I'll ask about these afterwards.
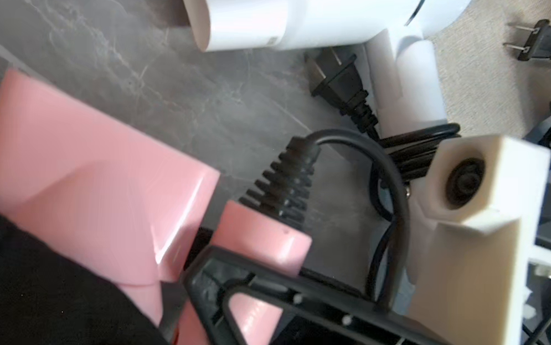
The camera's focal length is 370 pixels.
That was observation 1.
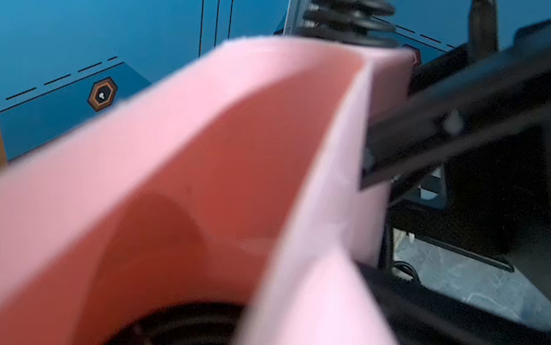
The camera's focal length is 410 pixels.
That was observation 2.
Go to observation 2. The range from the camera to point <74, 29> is 0.432 m.
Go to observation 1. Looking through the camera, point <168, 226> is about 0.116 m away.
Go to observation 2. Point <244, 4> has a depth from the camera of 0.677 m.
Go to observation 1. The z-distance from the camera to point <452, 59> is 0.311 m.
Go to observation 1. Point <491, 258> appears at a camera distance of 0.145 m.
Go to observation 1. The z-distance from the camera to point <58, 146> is 0.103 m.
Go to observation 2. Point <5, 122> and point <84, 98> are 0.099 m apart.
